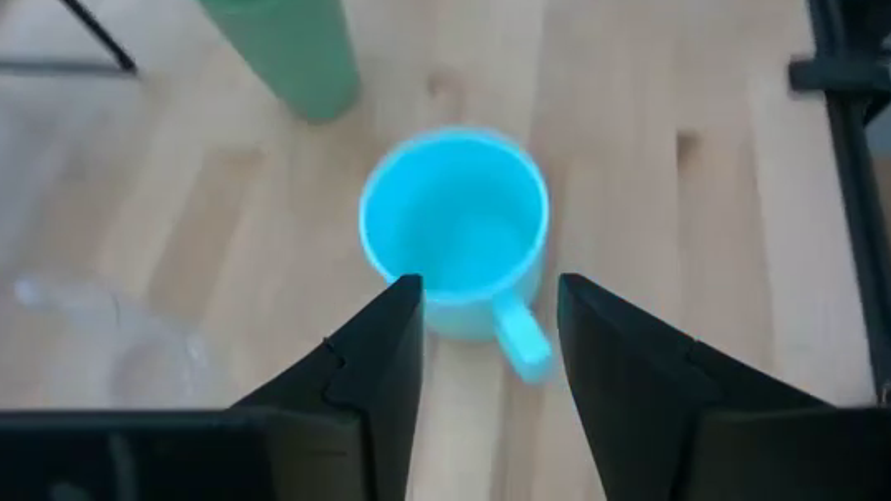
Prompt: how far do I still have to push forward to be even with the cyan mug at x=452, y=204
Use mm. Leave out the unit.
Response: 178

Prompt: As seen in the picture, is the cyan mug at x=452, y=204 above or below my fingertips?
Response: above

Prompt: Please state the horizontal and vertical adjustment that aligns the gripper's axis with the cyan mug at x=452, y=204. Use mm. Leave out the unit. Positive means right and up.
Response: -6, -42

